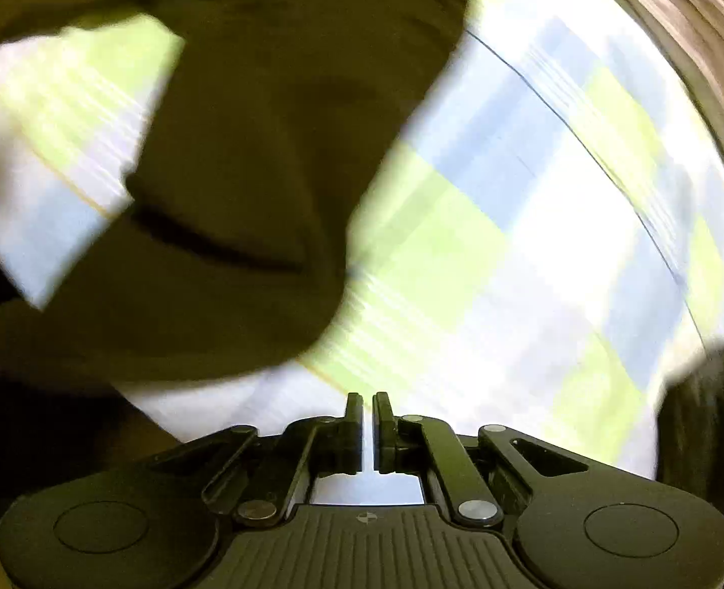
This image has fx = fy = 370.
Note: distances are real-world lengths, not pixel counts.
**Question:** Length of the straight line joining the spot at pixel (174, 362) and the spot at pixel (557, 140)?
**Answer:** Approx. 436 mm

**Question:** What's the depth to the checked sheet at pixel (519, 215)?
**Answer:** Approx. 336 mm

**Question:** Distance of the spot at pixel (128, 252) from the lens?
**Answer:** Approx. 235 mm

